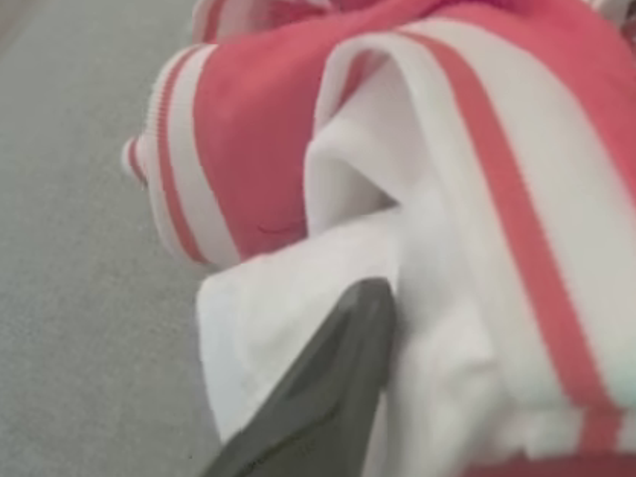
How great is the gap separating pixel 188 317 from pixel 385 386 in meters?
0.143

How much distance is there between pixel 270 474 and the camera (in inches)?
3.11

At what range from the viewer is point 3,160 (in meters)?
0.389

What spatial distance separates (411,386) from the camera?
92mm

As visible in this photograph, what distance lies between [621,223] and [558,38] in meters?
0.034

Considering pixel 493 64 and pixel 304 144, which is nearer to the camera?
pixel 493 64

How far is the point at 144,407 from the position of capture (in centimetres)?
22.8

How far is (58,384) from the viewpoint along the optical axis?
26.4 centimetres

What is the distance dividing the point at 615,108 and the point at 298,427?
0.162 feet

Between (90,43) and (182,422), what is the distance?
0.802 ft

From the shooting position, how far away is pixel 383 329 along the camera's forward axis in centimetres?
9.7

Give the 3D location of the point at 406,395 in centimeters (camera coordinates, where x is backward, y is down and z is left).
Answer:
(-9.3, 1.9, -1.1)

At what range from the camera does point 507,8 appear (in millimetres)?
109

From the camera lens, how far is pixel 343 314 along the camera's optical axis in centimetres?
9.9

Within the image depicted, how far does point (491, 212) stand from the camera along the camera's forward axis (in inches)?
3.03

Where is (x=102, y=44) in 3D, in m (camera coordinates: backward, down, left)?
(-0.389, -0.090, 0.096)

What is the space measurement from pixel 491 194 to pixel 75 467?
194 millimetres

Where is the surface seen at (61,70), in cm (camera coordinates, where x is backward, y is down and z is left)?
(-40.6, -8.0, 11.8)

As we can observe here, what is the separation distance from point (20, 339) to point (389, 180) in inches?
8.49
